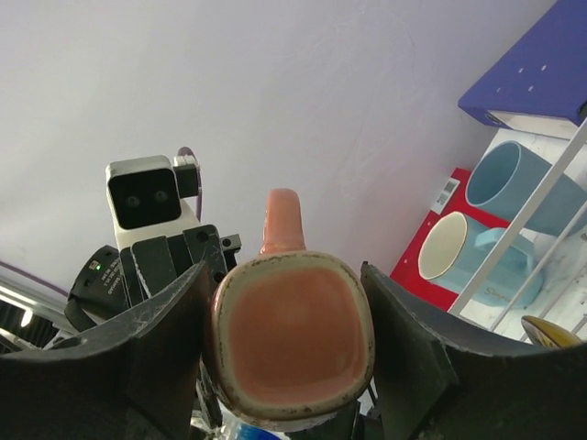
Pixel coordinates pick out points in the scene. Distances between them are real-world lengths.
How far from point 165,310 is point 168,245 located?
0.138m

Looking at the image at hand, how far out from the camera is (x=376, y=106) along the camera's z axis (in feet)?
2.187

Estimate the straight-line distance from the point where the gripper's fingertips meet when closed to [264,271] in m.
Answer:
0.047

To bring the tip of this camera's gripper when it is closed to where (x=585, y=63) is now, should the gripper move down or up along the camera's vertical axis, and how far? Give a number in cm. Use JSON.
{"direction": "up", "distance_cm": 18.9}

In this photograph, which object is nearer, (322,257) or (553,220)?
(322,257)

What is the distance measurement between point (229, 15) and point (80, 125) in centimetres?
35.6

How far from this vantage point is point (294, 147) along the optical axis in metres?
0.690

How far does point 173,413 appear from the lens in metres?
0.096

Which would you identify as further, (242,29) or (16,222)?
(16,222)

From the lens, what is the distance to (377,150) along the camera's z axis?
2.253 feet

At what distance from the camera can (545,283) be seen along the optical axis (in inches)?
15.00

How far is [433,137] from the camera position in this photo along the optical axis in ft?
2.221

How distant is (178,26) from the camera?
64.1 cm

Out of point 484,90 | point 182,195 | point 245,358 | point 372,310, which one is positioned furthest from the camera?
point 484,90

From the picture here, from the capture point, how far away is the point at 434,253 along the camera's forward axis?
413mm

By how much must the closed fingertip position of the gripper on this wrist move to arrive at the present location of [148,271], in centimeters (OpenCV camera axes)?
(-8.0, 0.8, 5.5)

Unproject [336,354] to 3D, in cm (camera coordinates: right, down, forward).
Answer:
(1.2, 3.6, 9.7)

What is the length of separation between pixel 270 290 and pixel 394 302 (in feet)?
0.116

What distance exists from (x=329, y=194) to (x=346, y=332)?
621 mm

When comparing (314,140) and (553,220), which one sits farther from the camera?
(314,140)

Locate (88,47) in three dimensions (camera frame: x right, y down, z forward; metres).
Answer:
(-0.374, -0.320, 0.653)

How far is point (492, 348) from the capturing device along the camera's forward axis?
0.062 meters

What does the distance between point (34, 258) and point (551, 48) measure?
3.259 feet

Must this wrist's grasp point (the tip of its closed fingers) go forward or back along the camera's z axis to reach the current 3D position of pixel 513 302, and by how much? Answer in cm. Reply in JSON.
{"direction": "forward", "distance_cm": 16.6}

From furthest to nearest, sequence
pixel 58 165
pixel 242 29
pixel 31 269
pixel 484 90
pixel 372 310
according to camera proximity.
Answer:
pixel 31 269 > pixel 58 165 > pixel 242 29 > pixel 484 90 > pixel 372 310

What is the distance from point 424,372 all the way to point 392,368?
0.026 m

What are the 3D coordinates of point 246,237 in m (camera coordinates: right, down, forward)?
(-0.093, 0.035, 0.737)
